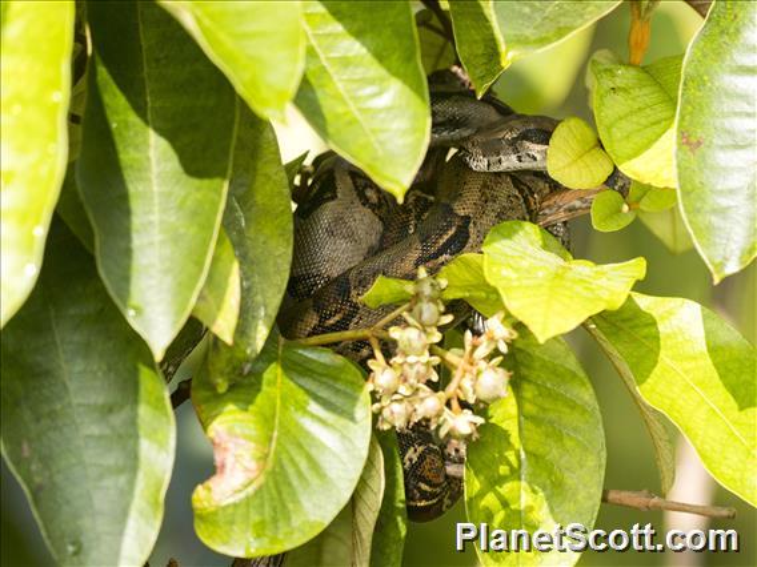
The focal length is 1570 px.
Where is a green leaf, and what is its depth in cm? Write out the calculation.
Position in the image: (256, 245)
Opposite edges: (245, 373), (264, 123)
Apparent size = sqrt((264 - 245)^2 + (373 - 123)^2) = 251 px
Physical size: about 14.0 cm
Distance from the camera = focal length * physical size / apparent size = 1570 * 14.0 / 251 = 87.6 cm
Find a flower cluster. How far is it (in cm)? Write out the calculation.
Position in the image: (423, 374)
Opposite edges: (400, 430), (443, 282)
Apparent size = sqrt((443 - 400)^2 + (430 - 282)^2) = 154 px
Physical size: about 8.5 cm
Distance from the camera = focal length * physical size / apparent size = 1570 * 8.5 / 154 = 86.7 cm
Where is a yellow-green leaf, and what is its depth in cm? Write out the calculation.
Position in the image: (691, 378)
Opposite edges: (632, 296), (755, 503)
Apparent size = sqrt((755 - 632)^2 + (503 - 296)^2) = 241 px
Physical size: about 14.2 cm
Distance from the camera = focal length * physical size / apparent size = 1570 * 14.2 / 241 = 92.5 cm
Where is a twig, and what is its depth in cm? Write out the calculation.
Position in the image: (663, 503)
Opposite edges: (603, 494), (735, 514)
Apparent size = sqrt((735 - 603)^2 + (514 - 494)^2) = 134 px
Physical size: about 8.9 cm
Distance from the camera = focal length * physical size / apparent size = 1570 * 8.9 / 134 = 104.3 cm
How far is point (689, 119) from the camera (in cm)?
84.8
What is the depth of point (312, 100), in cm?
80.1
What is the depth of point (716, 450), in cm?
90.7
